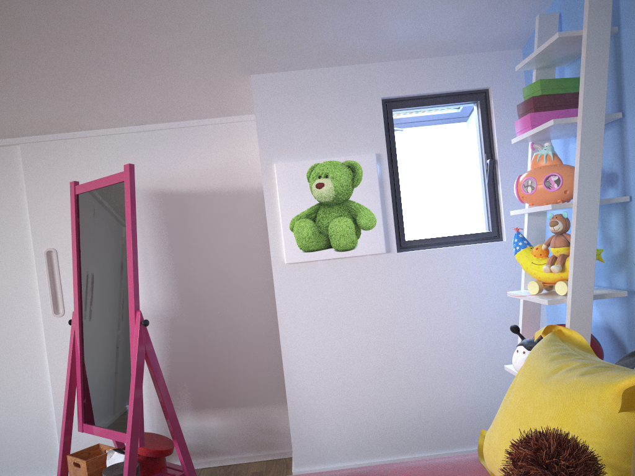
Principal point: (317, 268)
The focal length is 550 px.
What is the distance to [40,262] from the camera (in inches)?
108

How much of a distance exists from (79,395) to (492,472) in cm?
188

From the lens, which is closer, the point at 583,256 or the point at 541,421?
the point at 541,421

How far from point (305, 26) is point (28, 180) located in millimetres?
1604

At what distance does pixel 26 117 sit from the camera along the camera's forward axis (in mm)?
2531

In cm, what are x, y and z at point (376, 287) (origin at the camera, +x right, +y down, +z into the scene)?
(26, 9, 246)

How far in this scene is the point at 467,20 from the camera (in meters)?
2.19

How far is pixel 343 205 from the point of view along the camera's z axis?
95.2 inches

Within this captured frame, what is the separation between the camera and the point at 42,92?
92.2 inches

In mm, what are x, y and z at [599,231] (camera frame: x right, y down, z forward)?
(1018, -133, 1984)

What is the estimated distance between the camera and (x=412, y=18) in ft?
7.01

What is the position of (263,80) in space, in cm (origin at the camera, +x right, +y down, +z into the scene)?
(-23, -82, 240)

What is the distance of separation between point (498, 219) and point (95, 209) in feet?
5.90

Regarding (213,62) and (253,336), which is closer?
(213,62)

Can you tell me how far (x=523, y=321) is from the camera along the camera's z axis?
2115mm

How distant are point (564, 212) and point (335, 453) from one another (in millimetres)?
1416

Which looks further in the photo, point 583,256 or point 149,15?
point 149,15

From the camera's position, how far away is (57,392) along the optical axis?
2.78m

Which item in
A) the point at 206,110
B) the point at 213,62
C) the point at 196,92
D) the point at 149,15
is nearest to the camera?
the point at 149,15

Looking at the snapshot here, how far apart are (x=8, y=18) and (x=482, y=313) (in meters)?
2.17

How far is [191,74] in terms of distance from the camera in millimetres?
2336

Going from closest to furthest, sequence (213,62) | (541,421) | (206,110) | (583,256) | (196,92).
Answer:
(541,421) → (583,256) → (213,62) → (196,92) → (206,110)

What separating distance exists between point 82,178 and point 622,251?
94.9 inches
